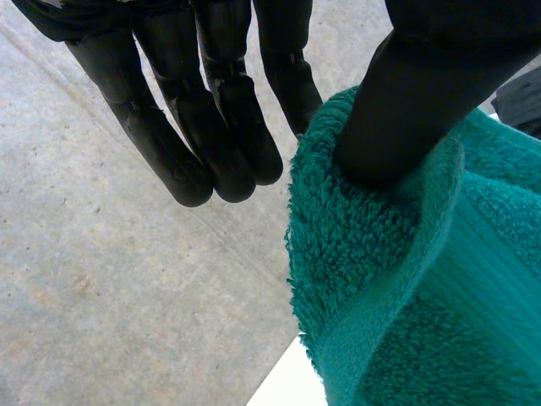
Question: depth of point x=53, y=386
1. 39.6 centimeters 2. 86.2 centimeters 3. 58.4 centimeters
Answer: 3

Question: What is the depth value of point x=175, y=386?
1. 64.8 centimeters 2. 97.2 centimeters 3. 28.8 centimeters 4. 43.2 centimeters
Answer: 1

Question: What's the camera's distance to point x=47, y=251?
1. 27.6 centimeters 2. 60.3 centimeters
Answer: 2

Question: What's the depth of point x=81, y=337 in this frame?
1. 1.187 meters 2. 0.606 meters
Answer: 2

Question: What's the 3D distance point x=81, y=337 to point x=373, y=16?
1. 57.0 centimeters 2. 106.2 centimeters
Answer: 2

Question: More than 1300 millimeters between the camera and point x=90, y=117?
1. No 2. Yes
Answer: 1

